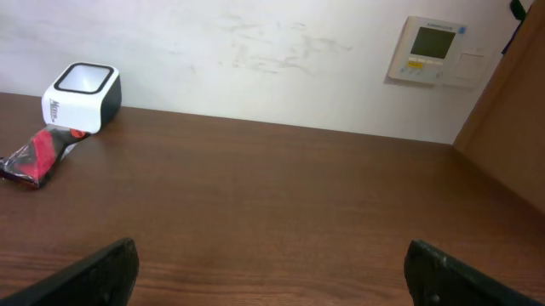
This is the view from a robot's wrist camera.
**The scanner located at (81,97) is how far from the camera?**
44.6 centimeters.

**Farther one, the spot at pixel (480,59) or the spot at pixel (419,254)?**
The spot at pixel (480,59).

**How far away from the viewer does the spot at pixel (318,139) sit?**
60.8 centimeters.

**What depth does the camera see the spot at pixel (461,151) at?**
69.2 centimeters.

